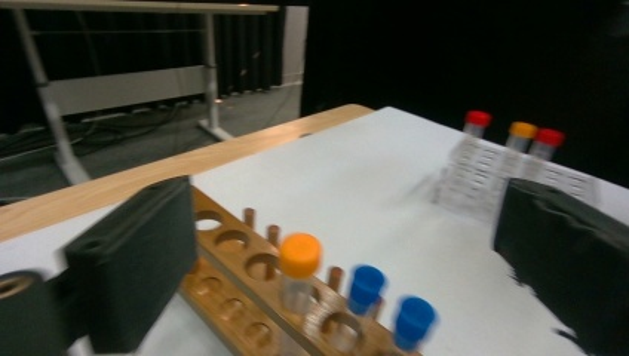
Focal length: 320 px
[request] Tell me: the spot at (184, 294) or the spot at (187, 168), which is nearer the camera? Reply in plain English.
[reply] Comparing the spot at (184, 294) with the spot at (187, 168), the nearer to the camera is the spot at (184, 294).
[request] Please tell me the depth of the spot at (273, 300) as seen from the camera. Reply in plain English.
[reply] The spot at (273, 300) has a depth from the camera of 6.9 inches.
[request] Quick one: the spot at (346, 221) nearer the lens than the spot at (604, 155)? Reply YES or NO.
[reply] YES
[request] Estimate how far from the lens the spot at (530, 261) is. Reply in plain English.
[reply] The depth at the spot at (530, 261) is 3.0 inches.
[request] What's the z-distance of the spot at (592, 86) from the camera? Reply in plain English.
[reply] The spot at (592, 86) appears at a camera distance of 33.8 inches.
